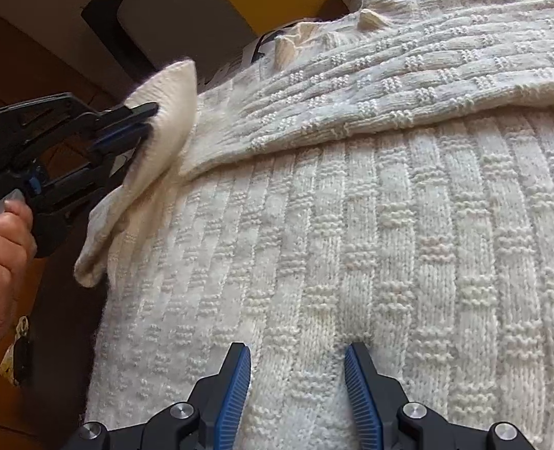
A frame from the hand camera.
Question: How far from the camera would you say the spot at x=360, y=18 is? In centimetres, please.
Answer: About 23.5 cm

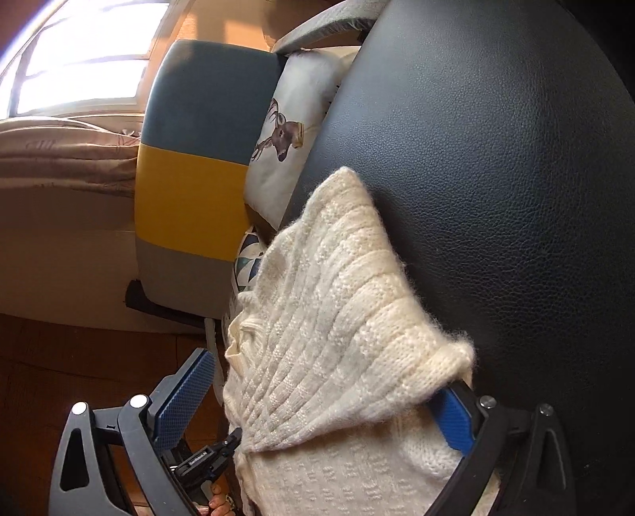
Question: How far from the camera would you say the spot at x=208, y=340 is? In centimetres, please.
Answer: About 102.4 cm

